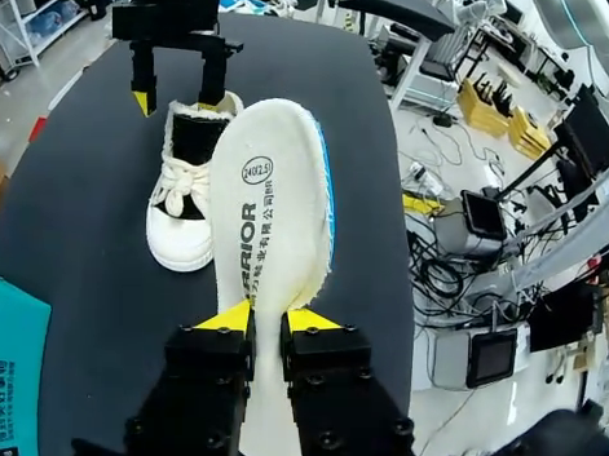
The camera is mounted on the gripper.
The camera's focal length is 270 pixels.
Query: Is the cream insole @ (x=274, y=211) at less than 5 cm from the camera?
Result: No.
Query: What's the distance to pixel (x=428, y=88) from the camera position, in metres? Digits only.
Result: 1.560
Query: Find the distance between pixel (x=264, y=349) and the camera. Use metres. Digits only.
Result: 0.104
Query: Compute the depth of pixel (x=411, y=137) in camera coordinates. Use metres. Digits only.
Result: 1.626
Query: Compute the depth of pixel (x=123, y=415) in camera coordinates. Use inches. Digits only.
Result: 8.1
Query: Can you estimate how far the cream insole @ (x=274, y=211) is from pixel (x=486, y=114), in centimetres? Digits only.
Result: 240.0
